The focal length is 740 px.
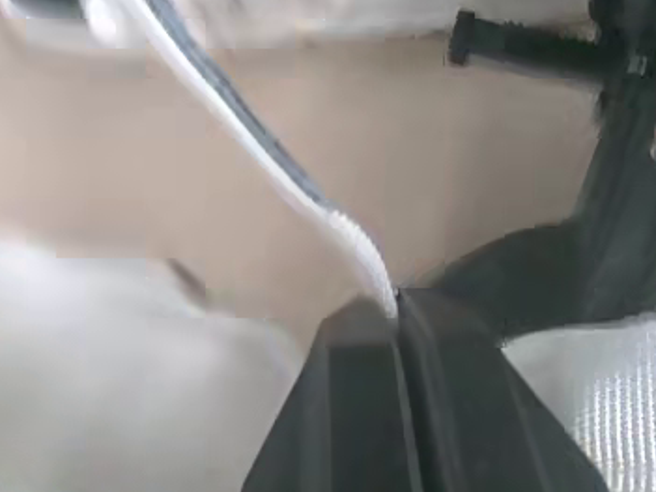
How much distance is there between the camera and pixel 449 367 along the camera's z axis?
0.071 m

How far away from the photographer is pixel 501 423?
65mm

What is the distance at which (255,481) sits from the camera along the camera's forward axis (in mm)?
63

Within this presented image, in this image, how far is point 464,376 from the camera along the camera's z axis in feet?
0.229

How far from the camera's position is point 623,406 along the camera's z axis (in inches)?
3.44

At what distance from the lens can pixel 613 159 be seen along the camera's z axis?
168mm

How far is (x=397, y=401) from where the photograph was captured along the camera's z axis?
2.67 inches

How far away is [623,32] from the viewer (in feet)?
0.568

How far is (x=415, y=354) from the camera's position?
0.074 m

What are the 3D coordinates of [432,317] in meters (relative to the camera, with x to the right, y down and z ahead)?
(0.011, 0.008, 0.080)
